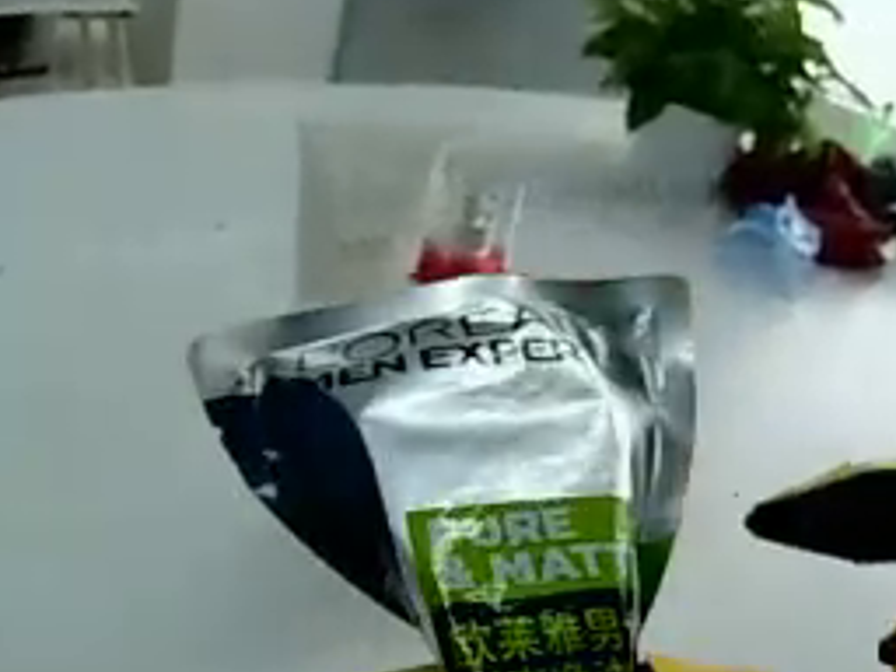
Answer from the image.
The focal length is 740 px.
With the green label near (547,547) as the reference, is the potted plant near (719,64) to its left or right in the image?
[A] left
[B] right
[B]
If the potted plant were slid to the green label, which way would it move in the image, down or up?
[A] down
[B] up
[A]
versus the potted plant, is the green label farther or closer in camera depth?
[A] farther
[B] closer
[B]
